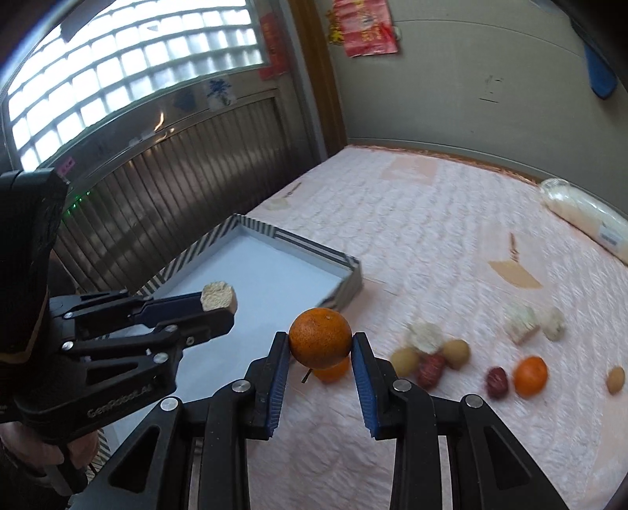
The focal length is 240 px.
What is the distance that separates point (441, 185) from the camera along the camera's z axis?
14.34 inches

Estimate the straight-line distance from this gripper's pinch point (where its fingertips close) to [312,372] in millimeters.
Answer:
76

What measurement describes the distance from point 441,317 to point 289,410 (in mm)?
157

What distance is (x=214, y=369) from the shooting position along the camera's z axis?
0.683ft

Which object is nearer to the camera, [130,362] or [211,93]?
[130,362]

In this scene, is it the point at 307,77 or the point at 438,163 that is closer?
the point at 438,163

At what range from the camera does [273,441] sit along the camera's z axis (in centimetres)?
15.5

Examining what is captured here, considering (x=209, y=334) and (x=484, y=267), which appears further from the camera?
(x=484, y=267)

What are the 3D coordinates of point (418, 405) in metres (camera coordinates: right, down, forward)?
(0.033, 0.041, 0.066)

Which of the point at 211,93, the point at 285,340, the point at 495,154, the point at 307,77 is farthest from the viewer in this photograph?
the point at 307,77

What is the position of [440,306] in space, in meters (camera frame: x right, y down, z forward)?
(0.120, 0.027, 0.209)

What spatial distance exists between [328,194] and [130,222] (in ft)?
1.249

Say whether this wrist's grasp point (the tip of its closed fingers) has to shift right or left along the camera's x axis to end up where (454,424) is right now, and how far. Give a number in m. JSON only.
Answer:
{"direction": "right", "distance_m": 0.045}

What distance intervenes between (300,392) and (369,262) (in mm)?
159

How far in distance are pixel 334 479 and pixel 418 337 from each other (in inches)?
5.01

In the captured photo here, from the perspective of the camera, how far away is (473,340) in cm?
17.6

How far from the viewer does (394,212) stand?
329mm

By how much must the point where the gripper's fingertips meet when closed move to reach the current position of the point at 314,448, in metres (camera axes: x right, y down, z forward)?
(-0.002, 0.089, 0.017)

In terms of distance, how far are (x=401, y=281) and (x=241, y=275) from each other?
192 mm

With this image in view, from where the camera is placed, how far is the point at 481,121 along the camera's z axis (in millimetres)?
427

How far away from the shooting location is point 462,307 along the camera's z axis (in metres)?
0.202

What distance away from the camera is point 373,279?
0.249 m

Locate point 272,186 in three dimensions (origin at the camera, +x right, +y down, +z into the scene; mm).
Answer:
(-119, -253, 624)

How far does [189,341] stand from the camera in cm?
12.0

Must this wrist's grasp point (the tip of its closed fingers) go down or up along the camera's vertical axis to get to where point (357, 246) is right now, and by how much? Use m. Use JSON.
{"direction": "up", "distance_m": 0.075}

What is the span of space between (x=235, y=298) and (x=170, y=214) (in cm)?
38.1

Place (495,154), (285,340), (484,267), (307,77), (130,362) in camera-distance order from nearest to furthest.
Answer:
(130,362), (285,340), (484,267), (495,154), (307,77)
